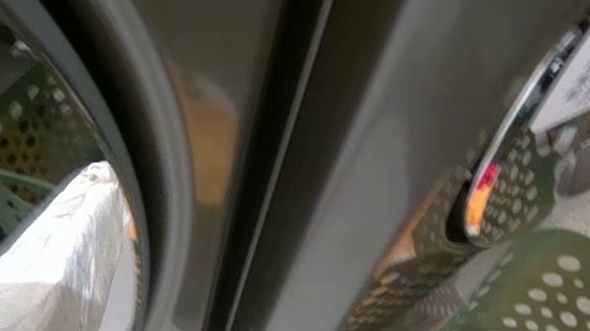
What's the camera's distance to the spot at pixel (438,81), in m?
0.254 m
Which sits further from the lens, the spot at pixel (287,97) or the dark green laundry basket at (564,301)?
The dark green laundry basket at (564,301)
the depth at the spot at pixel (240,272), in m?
0.391 m
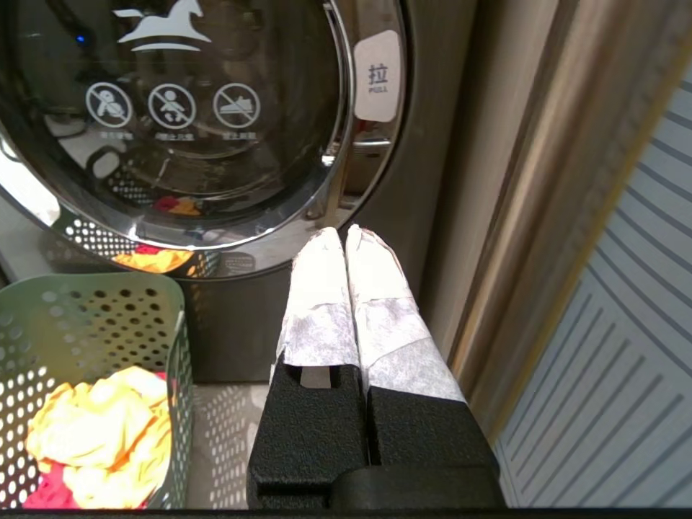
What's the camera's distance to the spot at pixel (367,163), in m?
0.555 m
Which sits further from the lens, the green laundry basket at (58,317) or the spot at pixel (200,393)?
The spot at pixel (200,393)
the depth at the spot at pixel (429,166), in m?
0.587 m
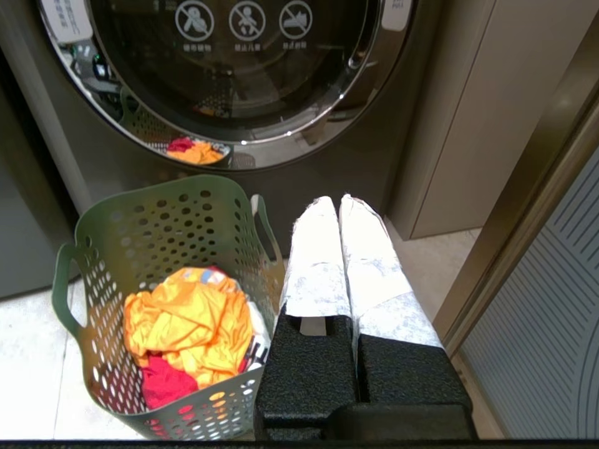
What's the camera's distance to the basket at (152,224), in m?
0.707 m
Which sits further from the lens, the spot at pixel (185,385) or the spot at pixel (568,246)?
The spot at pixel (185,385)
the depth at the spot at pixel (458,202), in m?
0.926 m
